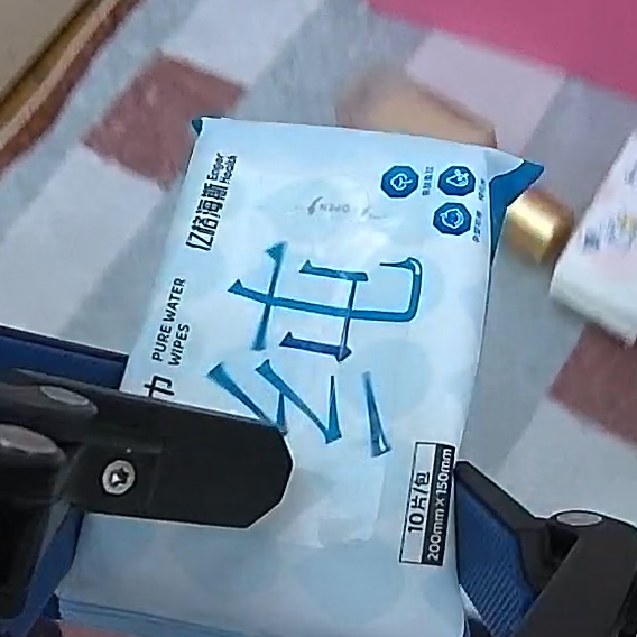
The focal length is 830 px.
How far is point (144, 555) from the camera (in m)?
0.128
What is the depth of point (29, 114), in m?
0.445
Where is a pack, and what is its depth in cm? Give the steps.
Location: (319, 296)
Opposite edges: (126, 372), (464, 423)
Size in pixels = sqrt((464 - 126)^2 + (423 - 372)^2) = 342 px
Real size: about 5.9 cm
Distance from the camera = focal length * real size / size in pixels = 830 * 5.9 / 342 = 14.3 cm
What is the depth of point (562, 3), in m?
0.314
